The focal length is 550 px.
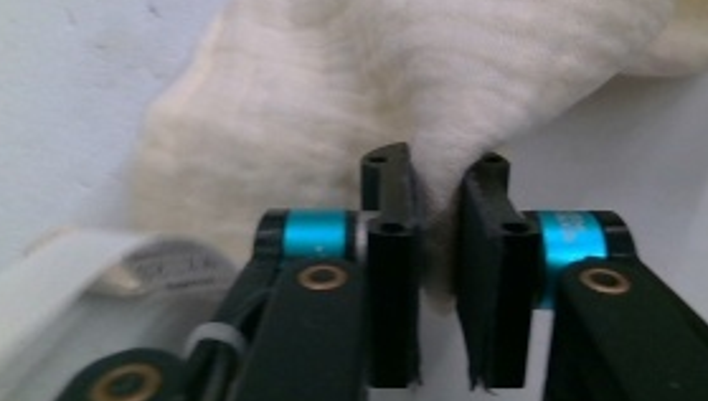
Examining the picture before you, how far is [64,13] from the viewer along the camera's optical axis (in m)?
0.15

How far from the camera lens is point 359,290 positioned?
0.230 ft

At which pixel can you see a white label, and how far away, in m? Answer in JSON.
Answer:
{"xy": [158, 270], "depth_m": 0.101}

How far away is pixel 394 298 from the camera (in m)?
0.08

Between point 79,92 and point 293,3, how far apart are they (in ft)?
0.19

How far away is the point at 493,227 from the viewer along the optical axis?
0.08 m

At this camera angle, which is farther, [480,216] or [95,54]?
[95,54]

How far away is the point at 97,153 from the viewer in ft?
0.44

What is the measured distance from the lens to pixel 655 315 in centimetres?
6.4

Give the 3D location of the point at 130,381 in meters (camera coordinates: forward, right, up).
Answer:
(0.059, -0.023, -0.019)

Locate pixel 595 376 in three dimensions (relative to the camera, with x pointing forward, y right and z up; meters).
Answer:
(0.061, 0.027, -0.019)

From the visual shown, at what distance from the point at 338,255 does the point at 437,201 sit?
23 millimetres

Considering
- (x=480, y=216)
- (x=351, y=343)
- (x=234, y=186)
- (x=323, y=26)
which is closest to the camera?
(x=351, y=343)

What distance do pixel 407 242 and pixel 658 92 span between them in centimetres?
12.8

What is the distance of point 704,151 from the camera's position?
0.16 m

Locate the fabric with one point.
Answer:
(473,26)

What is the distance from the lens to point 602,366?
2.33 inches

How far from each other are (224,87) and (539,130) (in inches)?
3.38

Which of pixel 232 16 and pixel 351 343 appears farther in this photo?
pixel 232 16
